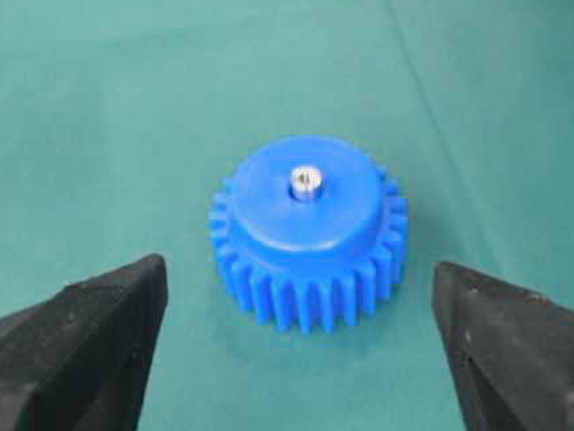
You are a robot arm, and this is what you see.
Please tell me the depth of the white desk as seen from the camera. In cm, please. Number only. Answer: no white desk in this image
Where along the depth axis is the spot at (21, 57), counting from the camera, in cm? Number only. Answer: 46.6
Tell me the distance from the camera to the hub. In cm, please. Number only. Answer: 33.3
